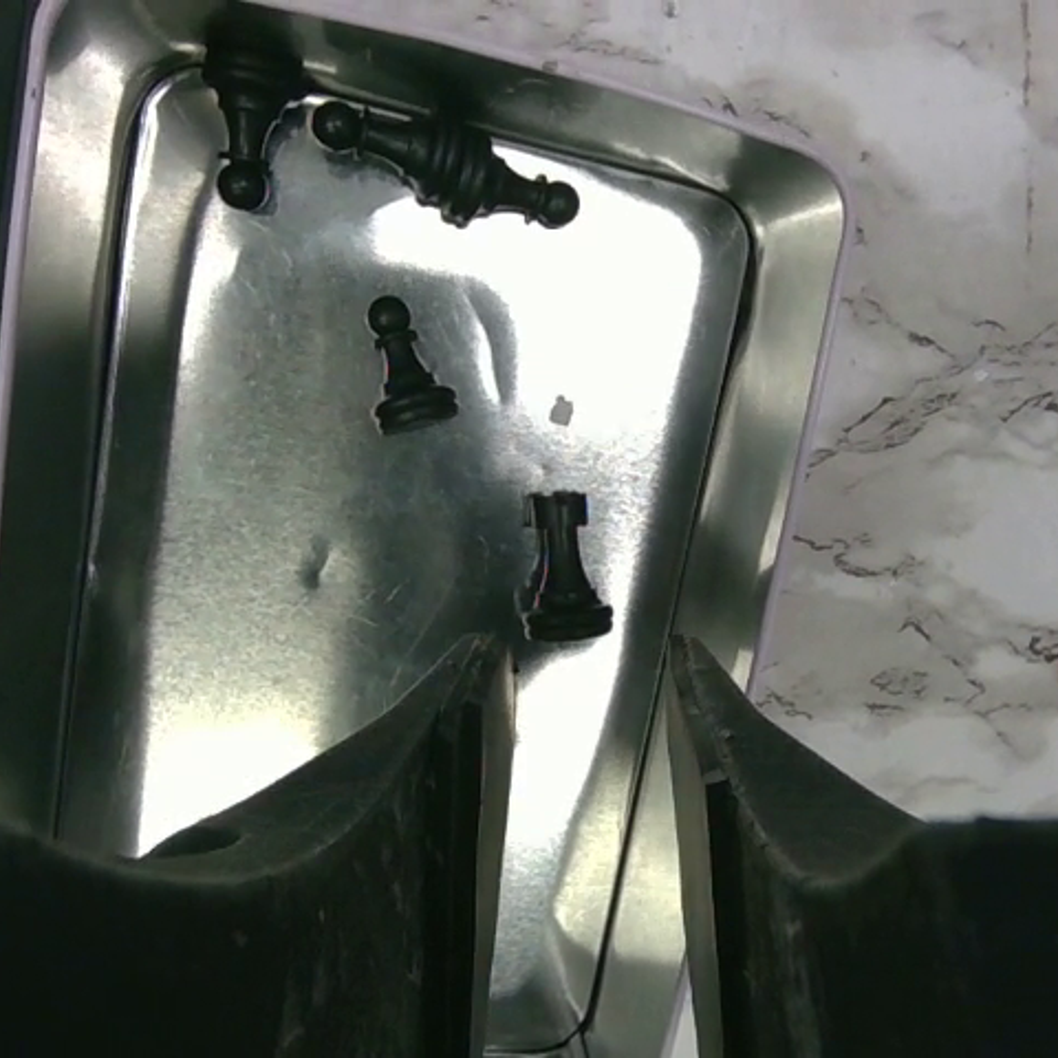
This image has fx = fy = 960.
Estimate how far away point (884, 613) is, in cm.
21.3
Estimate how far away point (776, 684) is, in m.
0.211
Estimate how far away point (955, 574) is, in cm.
21.5
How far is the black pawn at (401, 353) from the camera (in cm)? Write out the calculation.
Actual span ≈ 2.4 cm
Edge pixels: (387, 297), (419, 425)
Span in pixels = √((419 - 387)² + (425 - 297)²) = 132 px
Depth = focal length · actual span / span in pixels = 960 · 2.4 / 132 = 17.5 cm
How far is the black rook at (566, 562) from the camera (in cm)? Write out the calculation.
Actual span ≈ 3.0 cm
Edge pixels: (566, 490), (566, 642)
Span in pixels = 642 - 490 = 152 px
Depth = focal length · actual span / span in pixels = 960 · 3.0 / 152 = 18.9 cm
